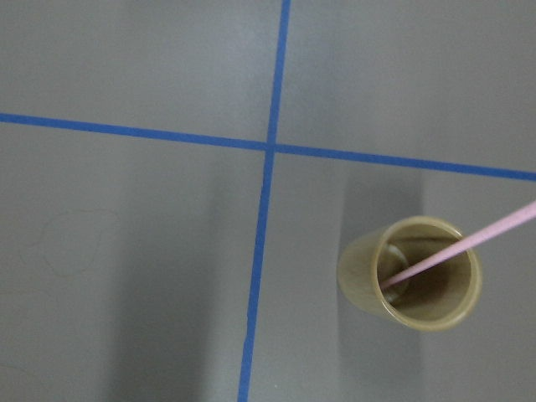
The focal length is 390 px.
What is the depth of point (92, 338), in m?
0.383
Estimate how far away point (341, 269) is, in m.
0.376
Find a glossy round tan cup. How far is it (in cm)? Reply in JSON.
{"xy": [438, 297], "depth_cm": 31.5}
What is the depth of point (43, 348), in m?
0.380
